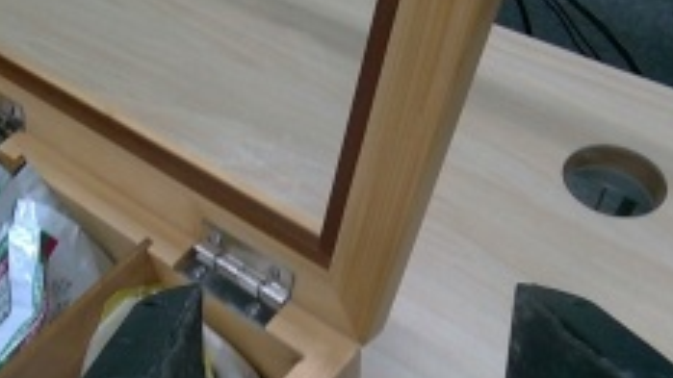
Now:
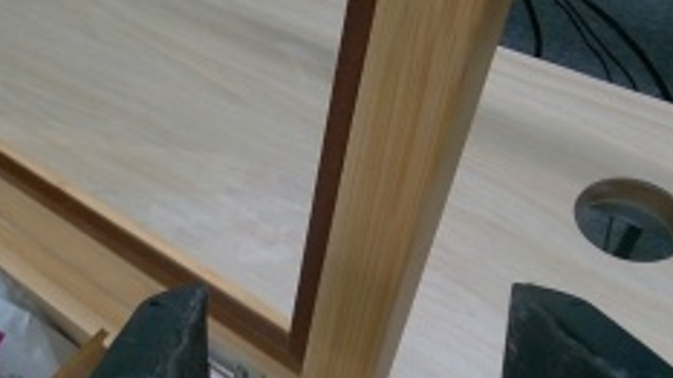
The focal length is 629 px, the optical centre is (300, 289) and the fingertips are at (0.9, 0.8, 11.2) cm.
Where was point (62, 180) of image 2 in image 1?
[111, 109]
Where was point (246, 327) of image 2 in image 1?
[281, 229]
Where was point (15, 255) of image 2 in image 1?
[66, 176]
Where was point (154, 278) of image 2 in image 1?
[198, 192]
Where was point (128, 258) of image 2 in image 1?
[174, 175]
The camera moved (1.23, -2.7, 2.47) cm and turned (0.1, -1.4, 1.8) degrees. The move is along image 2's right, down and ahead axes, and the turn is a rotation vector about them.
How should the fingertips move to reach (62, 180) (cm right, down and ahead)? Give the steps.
Match in image 1: (111, 109)
Lens distortion: small
With the camera's turn undone = (111, 109) rotated by (-0.1, 1.4, -1.8) degrees = (122, 117)
Parallax in y = 117 - 180 = -63 px
Pixels from centre = 117 - 289 = -172 px
Depth = (focal length * move down - pixels from centre * move ahead) / parallax = (629 * (-2.7) - (-172) * 2.47) / (-63) = (-1698.3 - (-424.84)) / (-63) = -1273.46 / (-63) = 20.2 cm
Right of the camera = (x - centre x) * depth / focal length = (62 - 300) * 20.2 / 629 = -7.6 cm
Down from the camera = (y - centre y) * depth / focal length = (180 - 289) * 20.2 / 629 = -3.5 cm
Offset = (right, down, depth) - fingertips = (-7.6, -3.5, 20.2) - (0.9, 0.8, 11.2) = (-8.5, -4.3, 9.0) cm
Is that point where the fingertips would close? no
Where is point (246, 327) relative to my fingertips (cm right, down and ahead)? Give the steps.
Match in image 1: (281, 229)
Lens distortion: small
With the camera's turn undone = (281, 229) rotated by (-0.1, 1.4, -1.8) degrees = (295, 231)
Parallax in y = 231 - 327 = -96 px
Pixels from centre = 231 - 289 = -58 px
Depth = (focal length * move down - pixels from centre * move ahead) / parallax = (629 * (-2.7) - (-58) * 2.47) / (-96) = (-1698.3 - (-143.26)) / (-96) = -1555.04 / (-96) = 16.2 cm
Right of the camera = (x - centre x) * depth / focal length = (246 - 300) * 16.2 / 629 = -1.4 cm
Down from the camera = (y - centre y) * depth / focal length = (327 - 289) * 16.2 / 629 = 1.0 cm
Offset = (right, down, depth) - fingertips = (-1.4, 1.0, 16.2) - (0.9, 0.8, 11.2) = (-2.3, 0.2, 5.0) cm
Is that point where the fingertips would close? no
